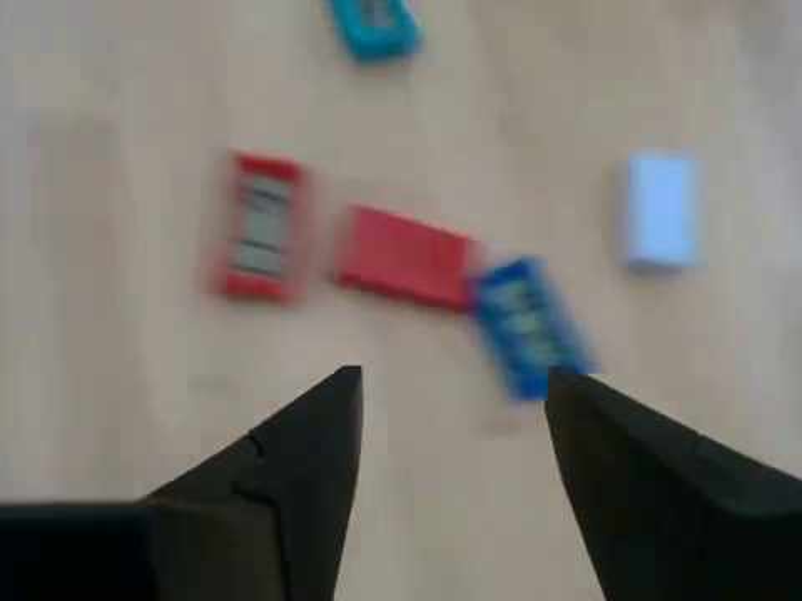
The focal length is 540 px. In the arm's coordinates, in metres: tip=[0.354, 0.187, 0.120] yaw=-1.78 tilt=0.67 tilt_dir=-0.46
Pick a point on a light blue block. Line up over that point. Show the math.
Light blue block: pixel (660, 197)
Where the gripper would land: (378, 428)
Error right in the picture ≈ 0.145 m
Error up in the picture ≈ 0.119 m
Picture right, in the arm's axes = (cos(yaw), sin(yaw)) = (cos(-1.78), sin(-1.78)) = (-0.208, -0.978)
Picture up, in the arm's axes = (-sin(yaw), cos(yaw)) = (0.978, -0.208)
Move = error right × picture right + error up × picture up = 0.145 × (-0.208, -0.978) + 0.119 × (0.978, -0.208) = (0.086, -0.167) m
Goal = tip + move = (0.354, 0.187) + (0.086, -0.167) = (0.440, 0.020) m
Length of the move = √(0.086² + (-0.167)²) = 0.188 m
Lined up already (within 0.02 m)? 0.188 ≥ 0.02, so no
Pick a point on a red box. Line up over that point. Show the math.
Red box: pixel (408, 259)
Where the gripper would land: (378, 428)
Error right in the picture ≈ 0.009 m
Error up in the picture ≈ 0.072 m
Picture right, in the arm's axes = (cos(yaw), sin(yaw)) = (cos(-1.78), sin(-1.78)) = (-0.208, -0.978)
Picture up, in the arm's axes = (-sin(yaw), cos(yaw)) = (0.978, -0.208)
Move = error right × picture right + error up × picture up = 0.009 × (-0.208, -0.978) + 0.072 × (0.978, -0.208) = (0.069, -0.024) m
Goal = tip + move = (0.354, 0.187) + (0.069, -0.024) = (0.423, 0.163) m
Length of the move = √(0.069² + (-0.024)²) = 0.073 m
Lined up already (within 0.02 m)? 0.073 ≥ 0.02, so no
